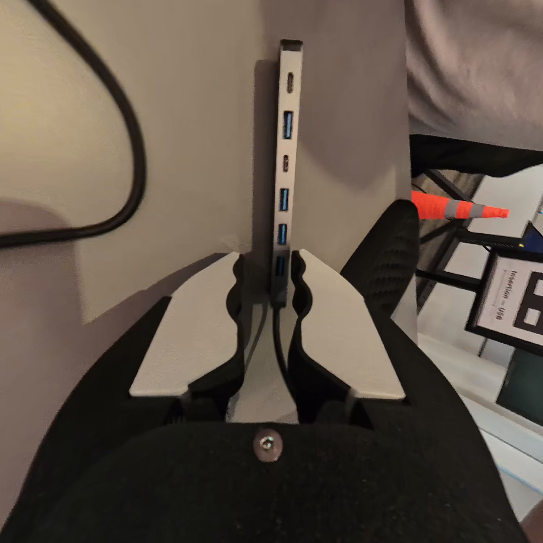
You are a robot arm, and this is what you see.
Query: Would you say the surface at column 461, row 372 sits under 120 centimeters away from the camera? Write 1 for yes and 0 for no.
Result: 0
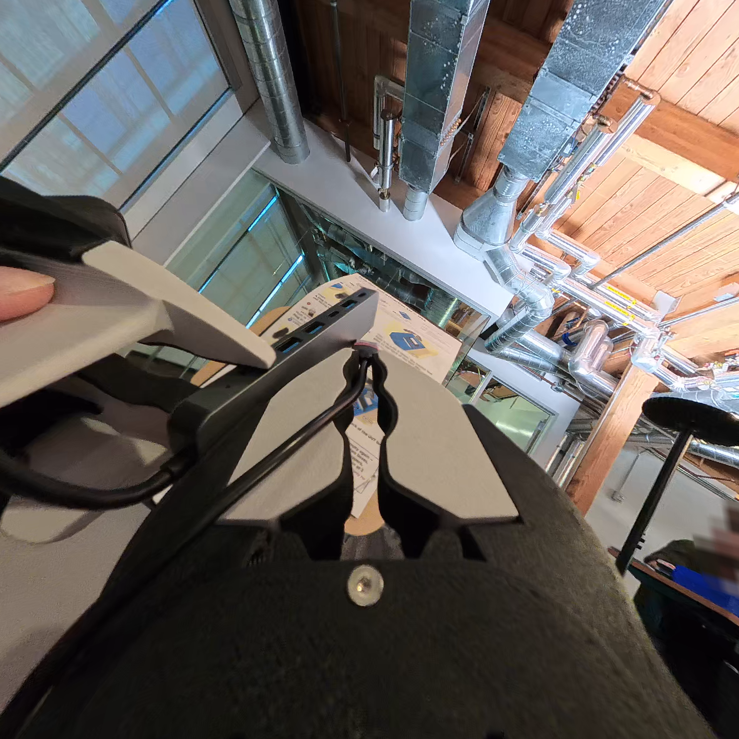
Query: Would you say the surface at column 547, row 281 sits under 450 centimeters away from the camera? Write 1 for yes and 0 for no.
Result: 1
